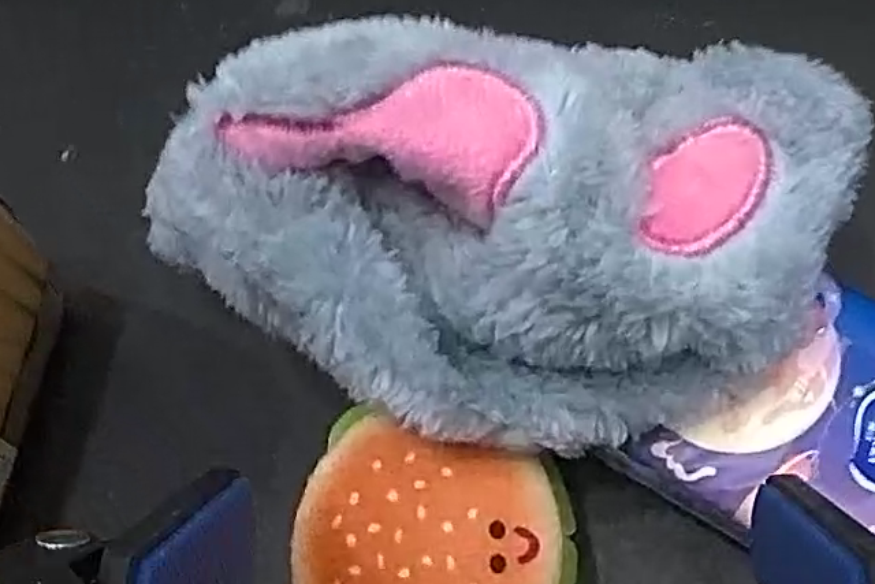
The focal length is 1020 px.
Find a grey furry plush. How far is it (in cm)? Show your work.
Location: (537, 324)
Endpoints: (486, 440), (518, 38)
Apparent size = √((518 − 486)² + (440 − 38)²) = 403 px
True size ≈ 6.3 cm
Distance from the camera = focal length × true size ÷ apparent size = 1020 × 6.3 ÷ 403 = 15.9 cm
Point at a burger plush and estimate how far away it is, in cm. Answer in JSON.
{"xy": [431, 560], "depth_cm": 16.2}
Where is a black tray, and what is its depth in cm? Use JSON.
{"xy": [51, 10], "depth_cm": 29.4}
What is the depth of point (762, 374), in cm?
17.4
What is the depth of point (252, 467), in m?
0.208
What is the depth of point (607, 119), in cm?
15.0
